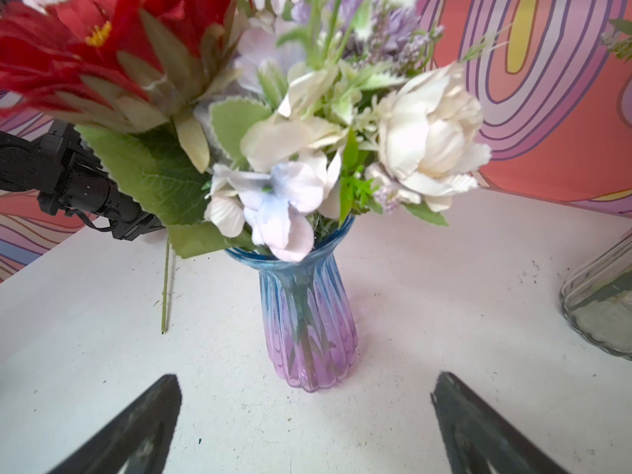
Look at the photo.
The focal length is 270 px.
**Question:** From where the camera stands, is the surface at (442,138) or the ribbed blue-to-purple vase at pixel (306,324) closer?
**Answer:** The surface at (442,138).

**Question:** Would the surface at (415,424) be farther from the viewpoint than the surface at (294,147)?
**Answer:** Yes.

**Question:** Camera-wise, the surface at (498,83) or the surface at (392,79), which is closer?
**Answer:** The surface at (392,79).

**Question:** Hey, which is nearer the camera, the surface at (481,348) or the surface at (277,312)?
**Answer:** The surface at (277,312).

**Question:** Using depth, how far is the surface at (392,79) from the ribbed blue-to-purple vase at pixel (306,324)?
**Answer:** Approximately 18.6 cm.

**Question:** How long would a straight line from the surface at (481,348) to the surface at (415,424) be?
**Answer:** Approximately 11.7 cm.

